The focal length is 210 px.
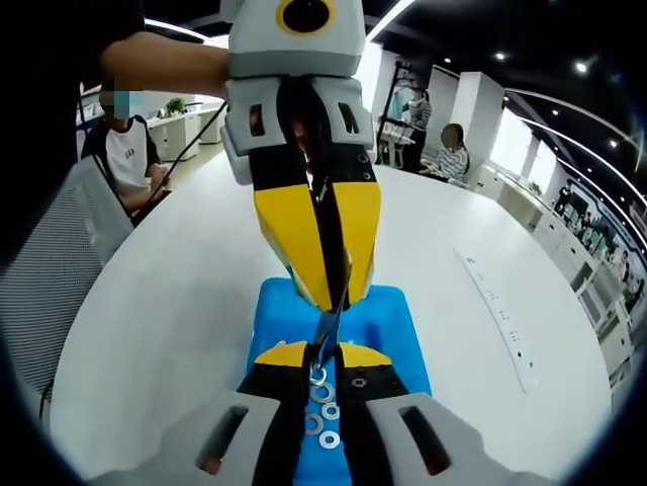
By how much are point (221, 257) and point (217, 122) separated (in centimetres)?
414.8

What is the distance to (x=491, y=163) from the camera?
3179mm

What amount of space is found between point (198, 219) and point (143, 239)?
10.2cm

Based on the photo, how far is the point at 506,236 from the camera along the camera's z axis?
1.556 ft

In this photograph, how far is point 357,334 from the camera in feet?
0.636

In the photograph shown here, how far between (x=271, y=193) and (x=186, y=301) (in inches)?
7.34

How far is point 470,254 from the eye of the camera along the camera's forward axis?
34.9 cm

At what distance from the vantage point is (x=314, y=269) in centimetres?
7.3

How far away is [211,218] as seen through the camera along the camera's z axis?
1.015 ft

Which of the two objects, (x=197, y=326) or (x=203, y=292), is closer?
(x=197, y=326)

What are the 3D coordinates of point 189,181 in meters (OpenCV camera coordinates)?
(-0.313, -0.152, 0.407)

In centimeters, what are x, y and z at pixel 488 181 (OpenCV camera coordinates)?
(239.1, -95.9, 232.8)

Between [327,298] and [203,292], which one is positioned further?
[203,292]

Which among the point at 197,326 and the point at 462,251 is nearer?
the point at 197,326

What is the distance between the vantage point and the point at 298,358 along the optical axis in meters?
0.088

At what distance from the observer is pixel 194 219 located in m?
0.300

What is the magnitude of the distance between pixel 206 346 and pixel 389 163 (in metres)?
2.354

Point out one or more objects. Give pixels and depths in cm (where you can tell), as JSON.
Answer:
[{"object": "washers", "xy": [324, 407], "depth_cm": 13.2}, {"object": "thin dark tweezers", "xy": [326, 328]}, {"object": "container", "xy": [400, 339], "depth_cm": 15.8}]
